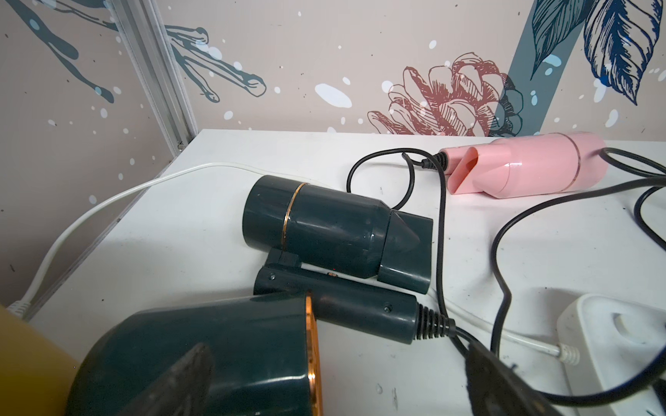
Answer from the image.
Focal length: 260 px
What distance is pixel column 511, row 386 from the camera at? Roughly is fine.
Pixel column 511, row 386 sits 7 cm from the camera.
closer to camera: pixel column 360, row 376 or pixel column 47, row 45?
Between pixel column 360, row 376 and pixel column 47, row 45, the one that comes first in depth is pixel column 360, row 376.
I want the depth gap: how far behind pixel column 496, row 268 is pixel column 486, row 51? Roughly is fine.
Pixel column 486, row 51 is more remote from the camera than pixel column 496, row 268 by 16 cm.
